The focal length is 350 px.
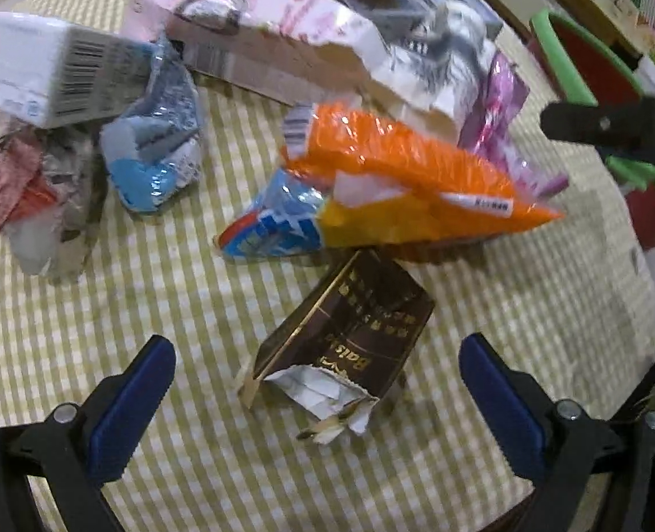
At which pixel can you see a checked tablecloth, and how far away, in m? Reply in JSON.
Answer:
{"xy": [184, 451], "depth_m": 0.131}

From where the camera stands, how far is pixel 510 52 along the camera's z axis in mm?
261

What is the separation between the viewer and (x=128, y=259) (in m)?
0.15

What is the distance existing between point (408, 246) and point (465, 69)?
97 millimetres

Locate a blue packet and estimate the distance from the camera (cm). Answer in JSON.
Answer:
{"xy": [156, 149], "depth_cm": 12.7}

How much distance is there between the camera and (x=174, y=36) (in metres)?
0.15

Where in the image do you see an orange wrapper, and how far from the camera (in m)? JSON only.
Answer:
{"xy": [407, 177], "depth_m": 0.112}

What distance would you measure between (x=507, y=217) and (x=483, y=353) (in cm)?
5.1

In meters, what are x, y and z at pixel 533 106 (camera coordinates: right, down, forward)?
(0.176, -0.131, 0.238)

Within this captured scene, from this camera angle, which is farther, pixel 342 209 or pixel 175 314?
pixel 175 314

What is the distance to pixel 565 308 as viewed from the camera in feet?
0.60

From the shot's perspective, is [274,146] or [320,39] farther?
[274,146]

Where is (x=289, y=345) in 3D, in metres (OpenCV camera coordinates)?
(-0.014, 0.030, 0.130)

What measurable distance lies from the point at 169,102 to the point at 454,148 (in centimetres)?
12.0

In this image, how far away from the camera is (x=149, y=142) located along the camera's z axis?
0.12 m

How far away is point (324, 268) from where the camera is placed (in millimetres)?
164

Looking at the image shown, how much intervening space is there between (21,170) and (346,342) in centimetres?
15.0

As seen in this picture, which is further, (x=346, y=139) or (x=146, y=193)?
(x=146, y=193)

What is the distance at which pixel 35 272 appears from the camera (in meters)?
0.11

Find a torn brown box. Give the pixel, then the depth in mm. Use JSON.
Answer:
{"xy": [350, 343], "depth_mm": 141}

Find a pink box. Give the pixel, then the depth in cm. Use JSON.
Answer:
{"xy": [264, 29], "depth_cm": 12.4}

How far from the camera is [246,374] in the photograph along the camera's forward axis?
13.9 centimetres
